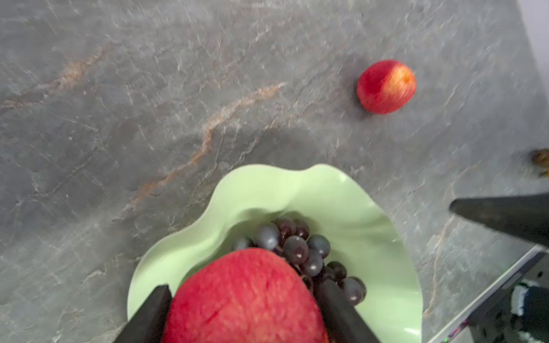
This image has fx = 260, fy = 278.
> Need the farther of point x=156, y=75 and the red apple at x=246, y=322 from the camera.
point x=156, y=75
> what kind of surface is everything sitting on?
Grey marble-look surface with rusty veins
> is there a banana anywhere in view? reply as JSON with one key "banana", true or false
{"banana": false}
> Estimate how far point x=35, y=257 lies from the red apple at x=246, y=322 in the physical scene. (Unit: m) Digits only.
0.181
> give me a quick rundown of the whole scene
A round red fruit is between dark gripper fingers at the bottom of the view, over a pale green wavy-edged bowl with dark grapes in it. Another red fruit with a yellowish patch sits by itself on the grey veined surface. A dark pointed object pokes in from the right, with some blurry clutter near the edge.
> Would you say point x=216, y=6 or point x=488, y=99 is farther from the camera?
point x=488, y=99
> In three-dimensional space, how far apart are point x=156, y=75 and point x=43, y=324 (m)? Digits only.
0.187
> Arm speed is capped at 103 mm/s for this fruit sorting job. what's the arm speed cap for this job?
103 mm/s
